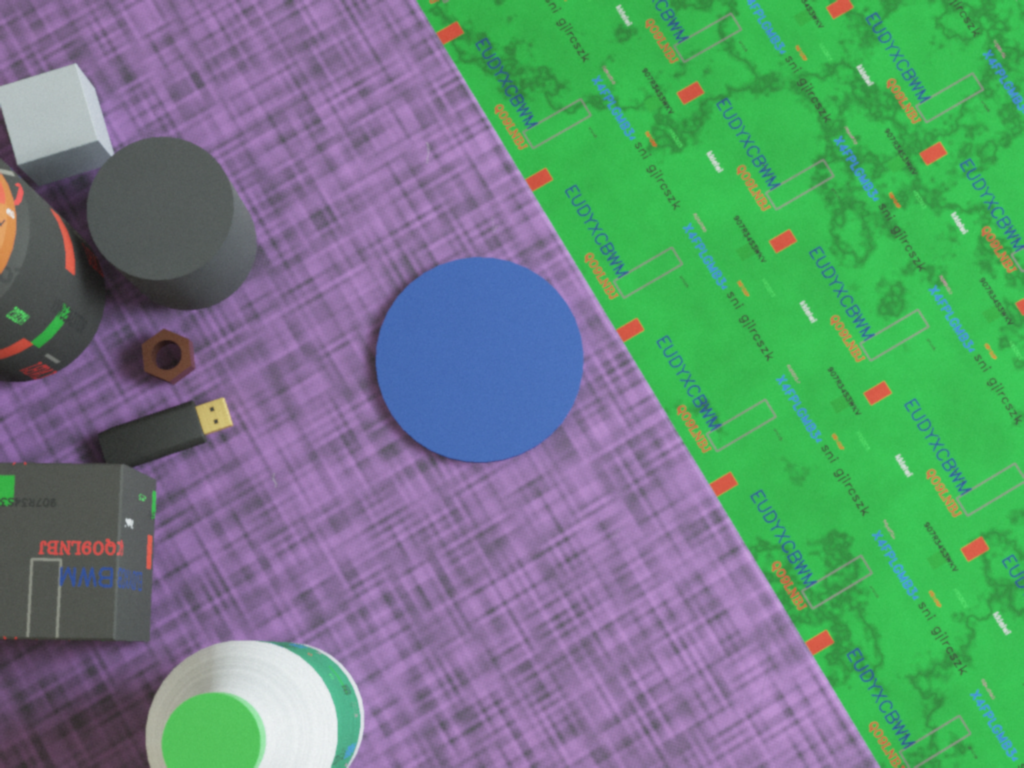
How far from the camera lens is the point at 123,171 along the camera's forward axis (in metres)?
0.697

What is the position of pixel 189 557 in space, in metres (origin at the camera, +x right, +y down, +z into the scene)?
(-0.131, 0.071, 0.737)

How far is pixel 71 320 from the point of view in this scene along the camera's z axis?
70.7cm

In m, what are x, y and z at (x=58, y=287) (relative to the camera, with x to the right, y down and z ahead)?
(-0.169, -0.036, 0.676)

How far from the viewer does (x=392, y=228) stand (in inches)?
29.80

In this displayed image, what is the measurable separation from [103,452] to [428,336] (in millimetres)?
140

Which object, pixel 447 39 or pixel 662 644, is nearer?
pixel 662 644

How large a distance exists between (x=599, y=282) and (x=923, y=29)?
1.243 ft

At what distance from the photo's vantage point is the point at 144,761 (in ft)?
2.379

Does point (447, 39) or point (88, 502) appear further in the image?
point (447, 39)

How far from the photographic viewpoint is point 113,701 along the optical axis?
72.9 cm

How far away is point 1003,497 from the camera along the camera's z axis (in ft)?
5.214

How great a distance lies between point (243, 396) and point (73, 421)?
0.070 metres

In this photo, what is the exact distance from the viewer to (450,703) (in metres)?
0.728

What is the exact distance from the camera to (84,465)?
0.678 metres

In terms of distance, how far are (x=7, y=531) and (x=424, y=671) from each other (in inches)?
6.83
